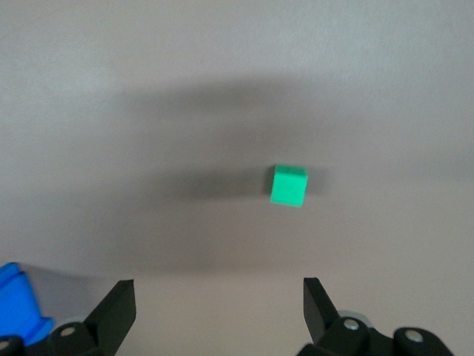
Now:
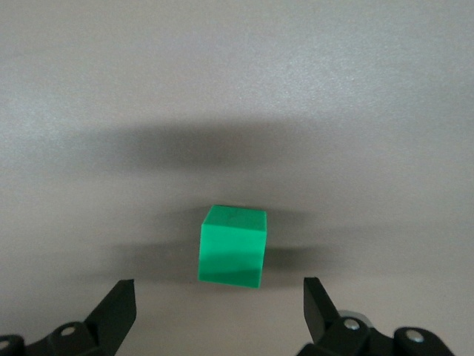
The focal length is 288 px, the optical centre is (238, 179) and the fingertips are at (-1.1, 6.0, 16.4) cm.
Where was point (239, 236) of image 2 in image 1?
[295, 179]
